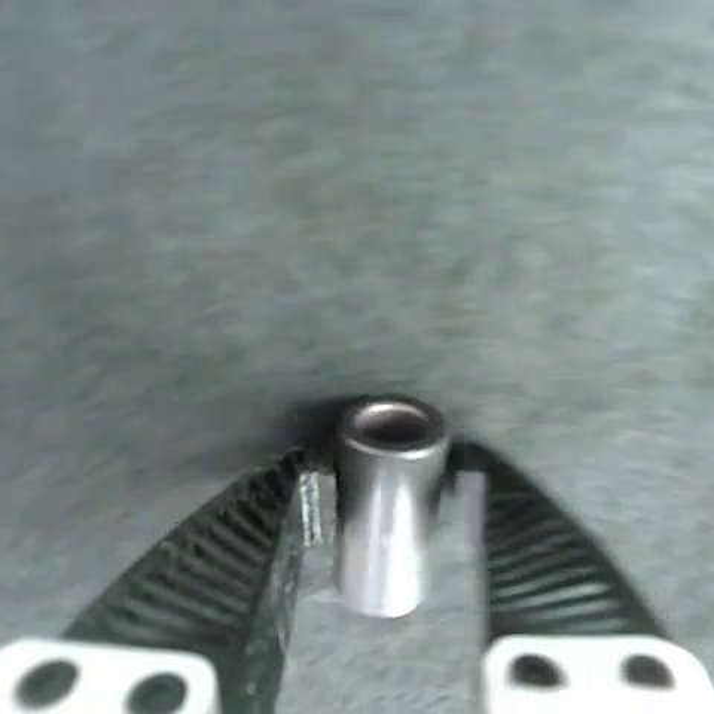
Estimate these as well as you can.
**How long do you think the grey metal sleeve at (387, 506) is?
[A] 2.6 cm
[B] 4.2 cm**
[B] 4.2 cm

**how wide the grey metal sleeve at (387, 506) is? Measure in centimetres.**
1.8 cm

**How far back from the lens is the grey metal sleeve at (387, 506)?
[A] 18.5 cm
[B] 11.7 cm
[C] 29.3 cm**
[B] 11.7 cm

